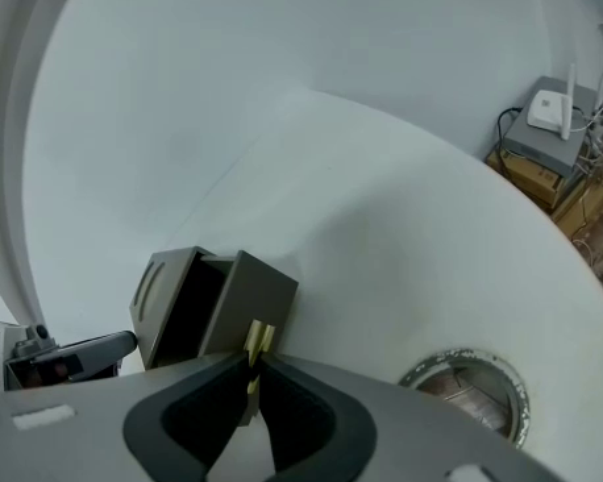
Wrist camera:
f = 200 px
Depth of the small brass drawer handle at x=257, y=337 from the viewer?
=> ~10.1 centimetres
Camera distance of the spot at pixel x=336, y=181?
=> ~20.3 centimetres
From the camera, how far is the spot at pixel x=194, y=92?
=> ~32.7 centimetres
I want to know how far the spot at pixel x=240, y=316 is from the camera.
=> ~10.5 centimetres
